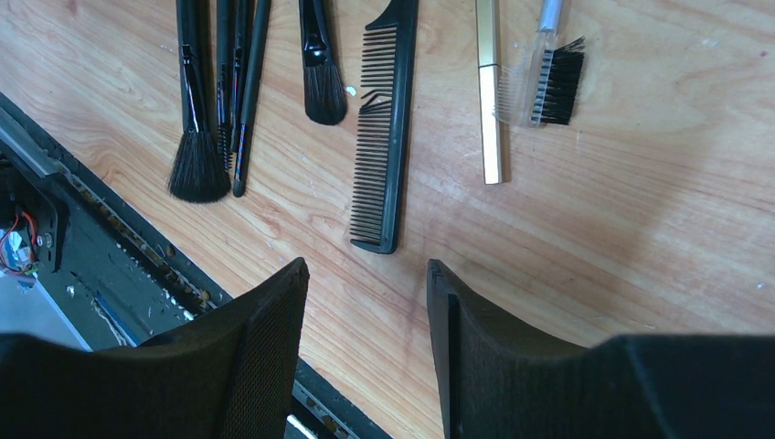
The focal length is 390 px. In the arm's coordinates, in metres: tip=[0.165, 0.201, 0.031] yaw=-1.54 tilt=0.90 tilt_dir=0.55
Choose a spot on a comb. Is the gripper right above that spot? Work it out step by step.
Comb: pixel (391, 31)
Spot straight below the gripper: (395, 258)
Error right in the picture ≈ 0.000 m
Error up in the picture ≈ 0.091 m
Picture right, in the arm's axes = (cos(yaw), sin(yaw)) = (cos(-1.54), sin(-1.54)) = (0.031, -1.000)
Picture up, in the arm's axes = (-sin(yaw), cos(yaw)) = (1.000, 0.031)
Move = error right · picture right + error up · picture up = 0.000 · (0.031, -1.000) + 0.091 · (1.000, 0.031) = (0.091, 0.003) m
New position = tip + move = (0.165, 0.201) + (0.091, 0.003) = (0.256, 0.204) m
Length of the move = √(0.091² + 0.003²) = 0.091 m
Lined up (within 0.02 m)? 0.091 ≥ 0.02, so no
